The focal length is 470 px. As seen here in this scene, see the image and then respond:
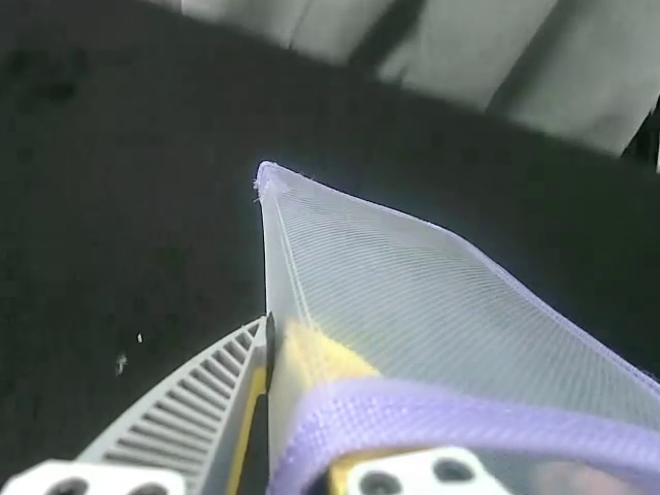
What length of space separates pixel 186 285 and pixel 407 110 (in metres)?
0.197

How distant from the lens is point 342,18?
1.489ft

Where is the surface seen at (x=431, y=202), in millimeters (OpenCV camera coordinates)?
(77, -26, 319)

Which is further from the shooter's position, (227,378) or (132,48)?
(132,48)

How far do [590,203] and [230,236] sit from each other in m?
0.246

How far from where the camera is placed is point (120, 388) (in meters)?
0.269

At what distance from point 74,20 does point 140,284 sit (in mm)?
211

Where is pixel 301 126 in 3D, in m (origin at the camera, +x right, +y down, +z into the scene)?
(-0.012, -0.081, 0.330)

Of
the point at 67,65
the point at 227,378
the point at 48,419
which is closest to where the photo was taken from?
the point at 227,378

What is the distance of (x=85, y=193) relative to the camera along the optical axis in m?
0.304

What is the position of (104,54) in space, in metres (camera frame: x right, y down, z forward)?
(-0.154, -0.135, 0.339)

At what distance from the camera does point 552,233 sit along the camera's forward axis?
317mm

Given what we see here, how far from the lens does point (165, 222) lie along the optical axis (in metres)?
0.302

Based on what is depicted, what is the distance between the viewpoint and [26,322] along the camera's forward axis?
276 millimetres

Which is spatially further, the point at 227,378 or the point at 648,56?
the point at 648,56

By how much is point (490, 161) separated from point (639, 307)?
0.135 meters

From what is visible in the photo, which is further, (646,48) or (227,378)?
(646,48)

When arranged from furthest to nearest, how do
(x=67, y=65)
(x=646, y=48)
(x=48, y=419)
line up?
1. (x=646, y=48)
2. (x=67, y=65)
3. (x=48, y=419)

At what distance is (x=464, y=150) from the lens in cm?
33.3

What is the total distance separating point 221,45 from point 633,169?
0.311m

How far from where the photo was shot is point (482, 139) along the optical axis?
336 mm

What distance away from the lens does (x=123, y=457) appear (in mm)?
79

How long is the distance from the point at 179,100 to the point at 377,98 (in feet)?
0.463
